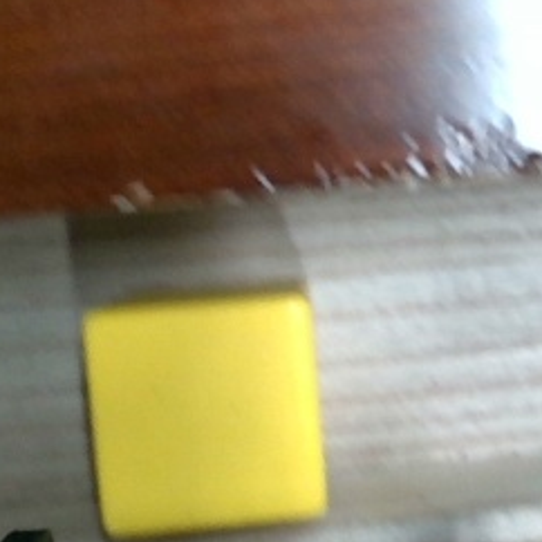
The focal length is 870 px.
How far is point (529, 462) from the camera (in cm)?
24.2
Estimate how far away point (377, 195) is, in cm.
24.3
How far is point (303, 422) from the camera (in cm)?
19.3
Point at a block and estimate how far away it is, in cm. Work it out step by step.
Pixel: (202, 386)
Opposite edges: (195, 295), (214, 530)
Size in the image = √((214 - 195)² + (530 - 295)²) = 236 px
Real size ≈ 5.2 cm
Depth = focal length · real size / size in the image = 870 · 5.2 / 236 = 19.2 cm
